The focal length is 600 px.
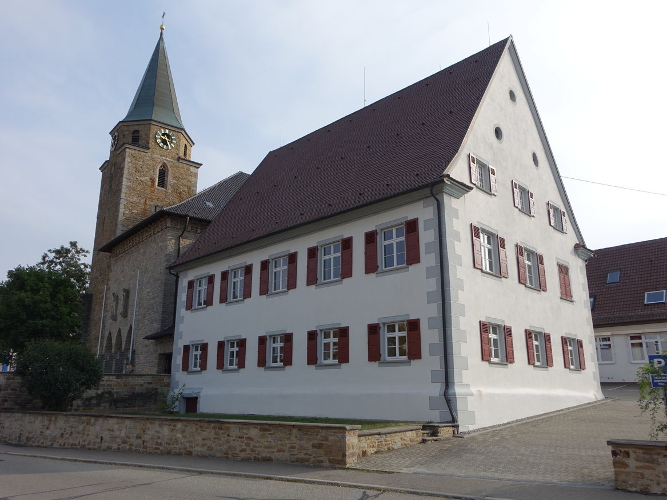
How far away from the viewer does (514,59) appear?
21027 mm

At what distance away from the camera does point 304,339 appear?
18369 mm

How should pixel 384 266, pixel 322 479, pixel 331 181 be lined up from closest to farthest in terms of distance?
pixel 322 479
pixel 384 266
pixel 331 181

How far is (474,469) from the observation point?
993 centimetres

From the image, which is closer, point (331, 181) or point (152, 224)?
point (331, 181)

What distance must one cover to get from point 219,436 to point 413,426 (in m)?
4.06

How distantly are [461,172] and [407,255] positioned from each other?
117 inches

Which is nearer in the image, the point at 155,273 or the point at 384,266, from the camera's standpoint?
the point at 384,266

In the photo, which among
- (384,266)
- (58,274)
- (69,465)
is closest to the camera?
(69,465)

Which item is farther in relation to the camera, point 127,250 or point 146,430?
point 127,250

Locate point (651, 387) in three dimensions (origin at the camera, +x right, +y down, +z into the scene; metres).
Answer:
(4.27, 1.85, 8.06)

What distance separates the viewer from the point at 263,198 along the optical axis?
24905 mm

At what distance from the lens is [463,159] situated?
17.0 meters

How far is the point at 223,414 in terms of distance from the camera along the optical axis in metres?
19.8

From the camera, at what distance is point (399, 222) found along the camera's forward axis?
54.1 ft

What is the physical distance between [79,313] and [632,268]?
3447cm

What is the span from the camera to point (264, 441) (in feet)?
37.8

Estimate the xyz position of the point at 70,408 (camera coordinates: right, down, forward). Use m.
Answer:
(-8.95, 5.38, 20.29)

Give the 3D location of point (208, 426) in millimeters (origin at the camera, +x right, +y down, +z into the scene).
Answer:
(-2633, 3703, 12576)

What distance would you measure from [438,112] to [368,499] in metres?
14.4

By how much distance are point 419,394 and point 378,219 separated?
5.08 metres

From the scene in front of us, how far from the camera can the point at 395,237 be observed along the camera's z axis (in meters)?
16.7

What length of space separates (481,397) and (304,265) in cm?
705
